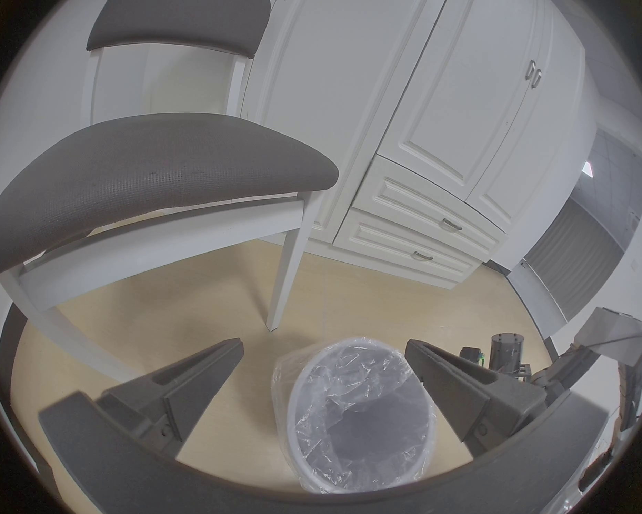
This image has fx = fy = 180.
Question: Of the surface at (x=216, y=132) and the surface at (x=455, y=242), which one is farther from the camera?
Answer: the surface at (x=455, y=242)

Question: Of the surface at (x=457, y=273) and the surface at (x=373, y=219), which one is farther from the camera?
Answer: the surface at (x=457, y=273)

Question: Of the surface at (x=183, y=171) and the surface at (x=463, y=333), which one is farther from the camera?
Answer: the surface at (x=463, y=333)

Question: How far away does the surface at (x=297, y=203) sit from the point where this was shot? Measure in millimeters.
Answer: roughly 211 mm

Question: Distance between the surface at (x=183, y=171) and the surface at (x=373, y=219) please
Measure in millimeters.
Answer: roughly 595 mm

